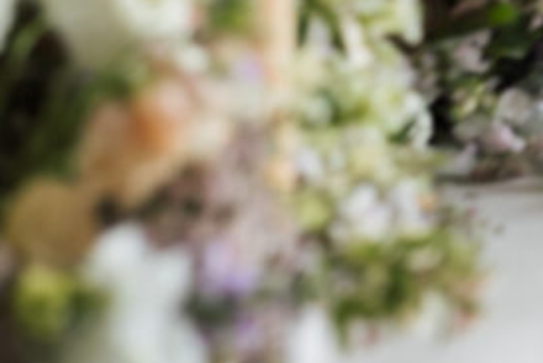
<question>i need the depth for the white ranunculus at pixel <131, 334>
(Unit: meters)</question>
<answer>about 1.56 m</answer>
